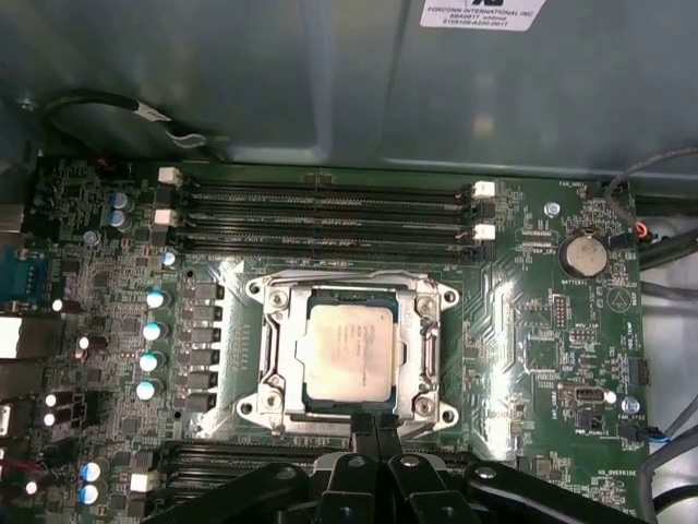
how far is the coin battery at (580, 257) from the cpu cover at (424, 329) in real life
Roughly 84 millimeters
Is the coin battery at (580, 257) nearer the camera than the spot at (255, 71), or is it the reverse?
The spot at (255, 71)
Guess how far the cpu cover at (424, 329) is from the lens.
Roughly 201 millimeters
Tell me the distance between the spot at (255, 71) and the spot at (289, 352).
Roughly 117 millimeters
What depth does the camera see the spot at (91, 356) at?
Roughly 202 millimeters
